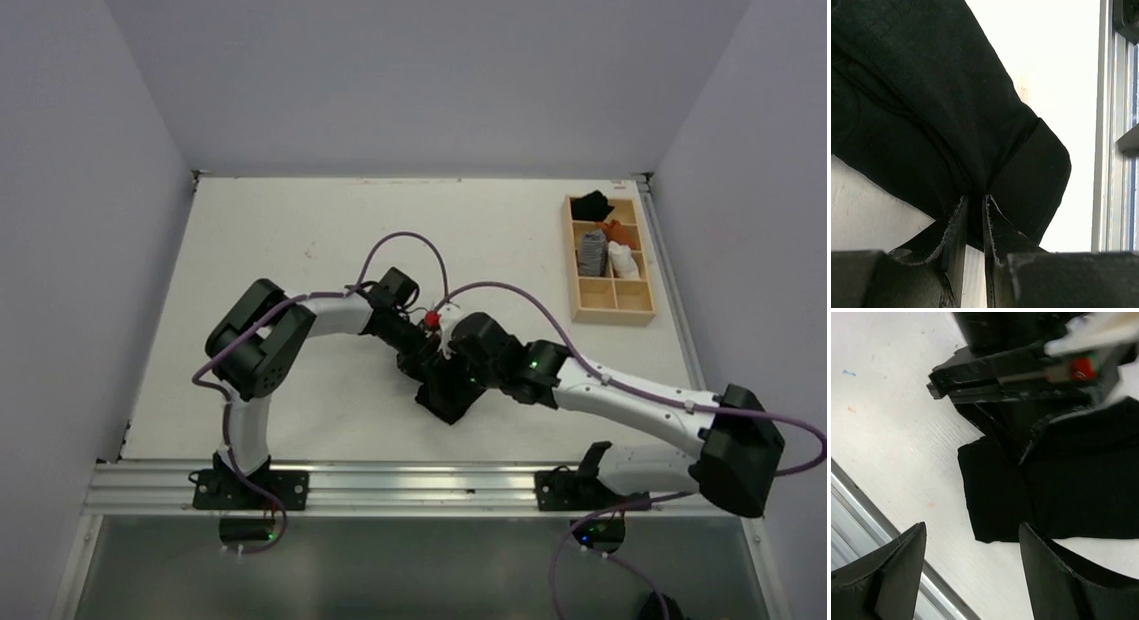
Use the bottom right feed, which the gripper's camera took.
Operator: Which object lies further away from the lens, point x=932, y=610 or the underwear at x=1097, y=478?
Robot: Point x=932, y=610, by depth.
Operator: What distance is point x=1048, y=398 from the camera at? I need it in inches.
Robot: Close to 4.5 inches.
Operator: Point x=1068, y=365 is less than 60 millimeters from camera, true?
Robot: no
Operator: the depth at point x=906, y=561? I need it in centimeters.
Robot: The camera is 10.1 centimeters from point x=906, y=561.
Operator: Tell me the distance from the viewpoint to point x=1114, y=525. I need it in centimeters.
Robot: It's 20.8 centimeters away.
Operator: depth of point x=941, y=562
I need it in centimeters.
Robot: It's 25.2 centimeters away.
